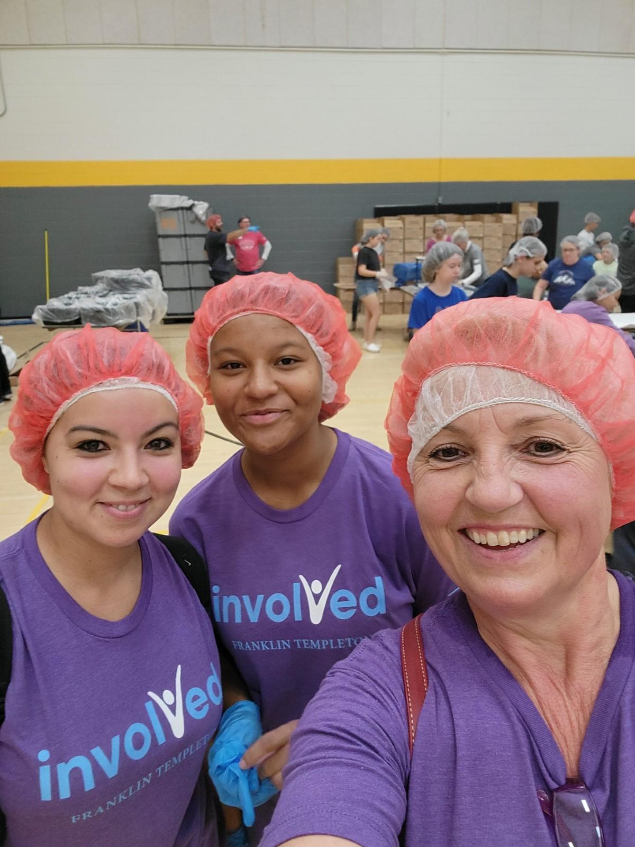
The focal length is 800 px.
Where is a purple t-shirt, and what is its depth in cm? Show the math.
Location: (307, 570)
Edges: (228, 646), (399, 484)
Size in the image = sqrt((399 - 228)^2 + (646 - 484)^2) = 236 px
True size ≈ 35.7 cm
Depth = focal length * true size / size in the image = 800 * 35.7 / 236 = 121.0 cm
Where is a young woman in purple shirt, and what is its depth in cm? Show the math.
Location: (293, 502)
Edges: (255, 837), (268, 273)
Size in the image = sqrt((268 - 255)^2 + (837 - 273)^2) = 564 px
True size ≈ 86.6 cm
Depth = focal length * true size / size in the image = 800 * 86.6 / 564 = 122.8 cm
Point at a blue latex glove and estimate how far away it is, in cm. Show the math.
Location: (231, 756)
Edges: (235, 703), (245, 825)
Size in the image = sqrt((245 - 235)^2 + (825 - 703)^2) = 122 px
True size ≈ 18.0 cm
Depth = focal length * true size / size in the image = 800 * 18.0 / 122 = 118.0 cm
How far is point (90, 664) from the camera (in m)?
1.030
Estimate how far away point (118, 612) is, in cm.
108.4
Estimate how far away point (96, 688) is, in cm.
102.3
